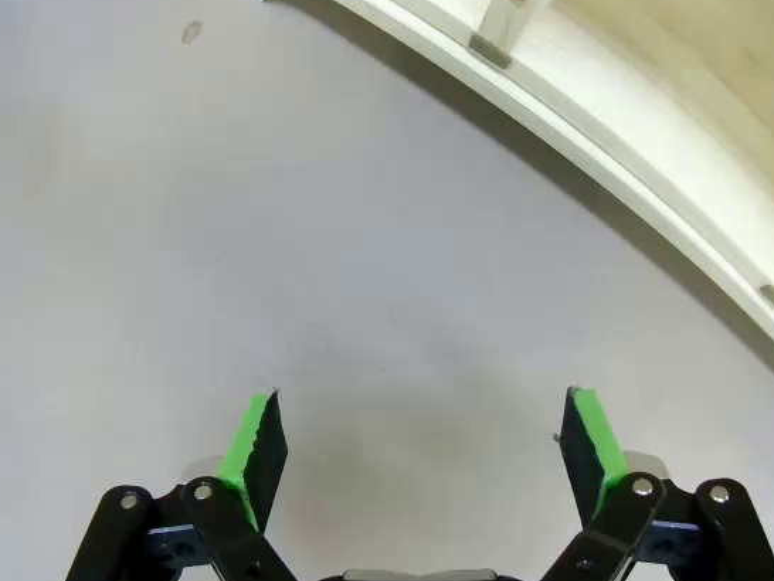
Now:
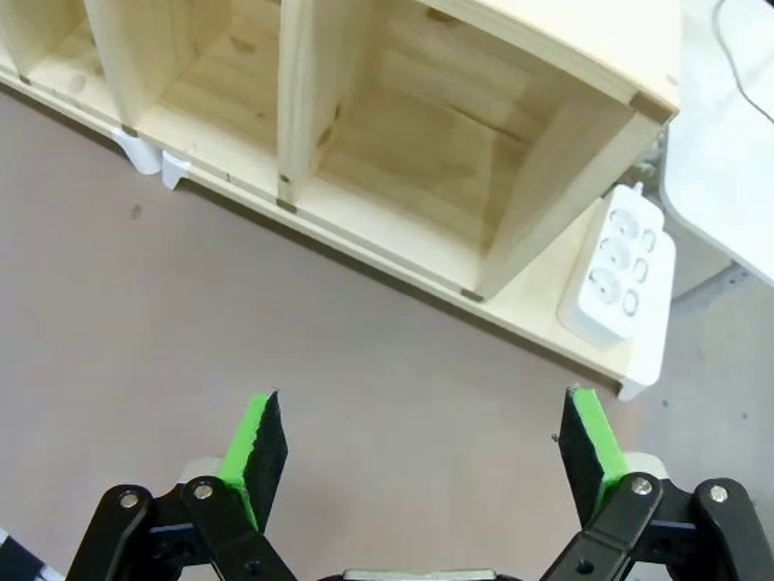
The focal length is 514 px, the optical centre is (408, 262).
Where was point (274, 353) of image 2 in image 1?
[411, 328]
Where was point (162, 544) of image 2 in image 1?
on the gripper
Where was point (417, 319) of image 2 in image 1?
[658, 302]
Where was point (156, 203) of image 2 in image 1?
[230, 19]
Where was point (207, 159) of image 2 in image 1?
out of view
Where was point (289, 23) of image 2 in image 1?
out of view
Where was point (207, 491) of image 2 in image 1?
on the gripper
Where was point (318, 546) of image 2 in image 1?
out of view
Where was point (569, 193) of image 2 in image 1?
out of view
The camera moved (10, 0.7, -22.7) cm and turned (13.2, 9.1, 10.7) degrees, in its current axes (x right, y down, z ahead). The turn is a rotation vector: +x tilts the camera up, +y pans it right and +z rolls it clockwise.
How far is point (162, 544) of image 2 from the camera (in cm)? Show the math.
Same point in image 1: it moves with the camera, so can't triangulate
Depth by eye ≈ 8.8 cm
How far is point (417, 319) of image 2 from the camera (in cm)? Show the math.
Same point in image 1: (658, 302)
Lens distortion: too large to triangulate
Depth by eye ≈ 51.1 cm
